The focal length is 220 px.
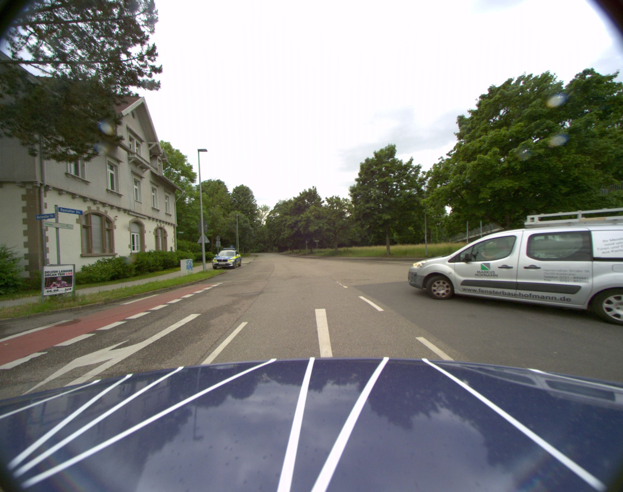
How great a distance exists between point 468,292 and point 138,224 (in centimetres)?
2246

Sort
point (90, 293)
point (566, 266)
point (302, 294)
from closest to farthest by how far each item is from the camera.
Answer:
point (566, 266) → point (302, 294) → point (90, 293)

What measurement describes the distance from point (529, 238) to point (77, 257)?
18.7 metres

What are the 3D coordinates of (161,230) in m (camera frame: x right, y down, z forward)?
(-15.48, -1.87, 22.40)

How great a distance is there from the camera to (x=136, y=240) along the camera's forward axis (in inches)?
719

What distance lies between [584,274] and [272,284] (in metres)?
9.13

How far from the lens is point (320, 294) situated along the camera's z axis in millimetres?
7515

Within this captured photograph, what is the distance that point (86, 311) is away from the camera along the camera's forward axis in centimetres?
672

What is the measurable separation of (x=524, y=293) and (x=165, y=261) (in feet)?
65.7

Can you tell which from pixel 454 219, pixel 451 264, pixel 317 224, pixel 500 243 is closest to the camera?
pixel 500 243

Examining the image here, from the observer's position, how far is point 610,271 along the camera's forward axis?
11.8 feet

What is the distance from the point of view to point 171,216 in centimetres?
2435

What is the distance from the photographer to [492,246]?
4848mm

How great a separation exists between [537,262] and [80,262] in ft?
61.7

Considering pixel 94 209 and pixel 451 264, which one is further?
pixel 94 209

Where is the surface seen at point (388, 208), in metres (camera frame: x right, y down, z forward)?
(8.06, -4.27, 23.28)

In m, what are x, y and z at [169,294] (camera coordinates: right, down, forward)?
(-6.06, 1.93, 9.26)

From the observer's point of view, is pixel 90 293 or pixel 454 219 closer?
pixel 90 293

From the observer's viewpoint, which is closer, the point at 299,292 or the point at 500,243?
the point at 500,243

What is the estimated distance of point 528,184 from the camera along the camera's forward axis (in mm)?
13842

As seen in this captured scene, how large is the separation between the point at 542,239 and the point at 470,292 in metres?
1.64

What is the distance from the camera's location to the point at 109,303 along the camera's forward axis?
24.1 feet

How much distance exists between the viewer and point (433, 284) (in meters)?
5.71
